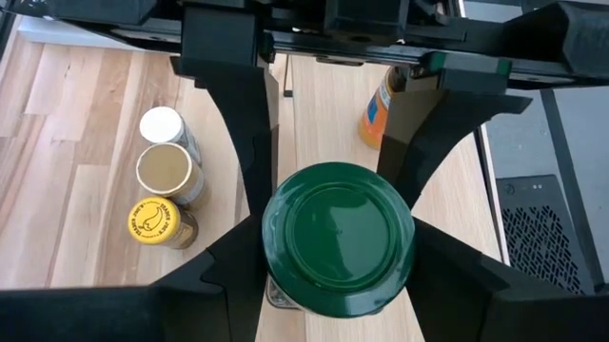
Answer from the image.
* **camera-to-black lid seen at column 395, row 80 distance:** 23.1 cm
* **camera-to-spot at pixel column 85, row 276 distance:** 39.0 cm
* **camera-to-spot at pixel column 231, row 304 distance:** 6.3 cm
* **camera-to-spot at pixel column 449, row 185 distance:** 31.9 cm
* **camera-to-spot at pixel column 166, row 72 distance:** 48.4 cm
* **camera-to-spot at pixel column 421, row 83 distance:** 11.5 cm
